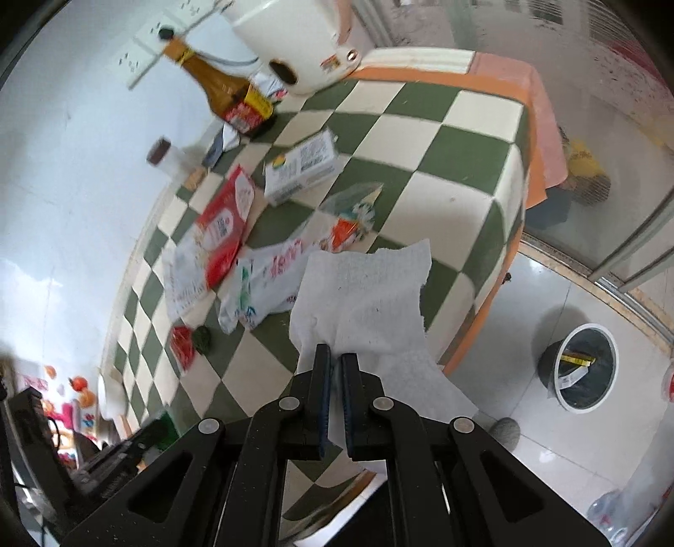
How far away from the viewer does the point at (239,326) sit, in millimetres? 276 millimetres
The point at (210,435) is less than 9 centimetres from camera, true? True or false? true
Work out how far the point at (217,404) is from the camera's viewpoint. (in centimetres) 26.7 centimetres
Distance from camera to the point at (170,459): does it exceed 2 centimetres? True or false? true
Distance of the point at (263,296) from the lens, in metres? 0.265 metres
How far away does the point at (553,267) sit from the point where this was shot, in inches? 28.6 inches
